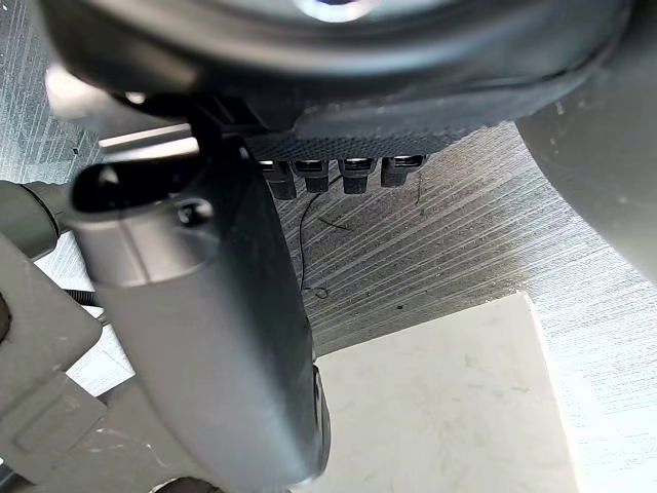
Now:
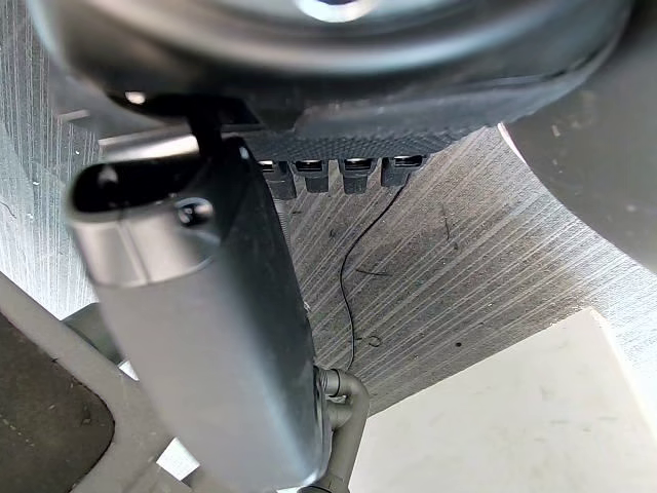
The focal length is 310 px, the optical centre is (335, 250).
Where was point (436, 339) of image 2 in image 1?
[381, 299]
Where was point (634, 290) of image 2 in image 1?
[567, 283]
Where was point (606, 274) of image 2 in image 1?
[547, 264]
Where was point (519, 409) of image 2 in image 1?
[443, 371]
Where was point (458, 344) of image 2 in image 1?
[399, 307]
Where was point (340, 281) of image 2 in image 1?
[299, 227]
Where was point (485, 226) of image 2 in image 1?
[454, 197]
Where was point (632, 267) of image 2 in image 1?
[571, 262]
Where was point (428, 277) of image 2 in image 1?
[388, 239]
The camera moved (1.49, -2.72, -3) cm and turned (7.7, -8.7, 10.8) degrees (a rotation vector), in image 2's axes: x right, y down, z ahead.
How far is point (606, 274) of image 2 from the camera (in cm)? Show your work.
Match in image 1: (547, 264)
Lens distortion: small
Without the rotation = (547, 264) rotated by (-7.7, 8.7, -10.8) degrees = (629, 260)
Disparity in x = 629 − 606 = 23 px
Pixels from centre = 629 − 335 = 294 px
Depth = (focal length × move right − pixels from centre × move ahead) / disparity = (310 × 1.49 − 294 × (-3)) / 23 = (461.9 − (-882)) / 23 = 1343.9 / 23 = 58.4 cm
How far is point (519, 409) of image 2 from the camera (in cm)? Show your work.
Match in image 1: (443, 371)
Lens distortion: small
Without the rotation = (443, 371) rotated by (-7.7, 8.7, -10.8) degrees = (537, 402)
Disparity in x = 537 − 519 = 18 px
Pixels from centre = 537 − 335 = 202 px
Depth = (focal length × move right − pixels from centre × move ahead) / disparity = (310 × 1.49 − 202 × (-3)) / 18 = (461.9 − (-606)) / 18 = 1067.9 / 18 = 59.3 cm
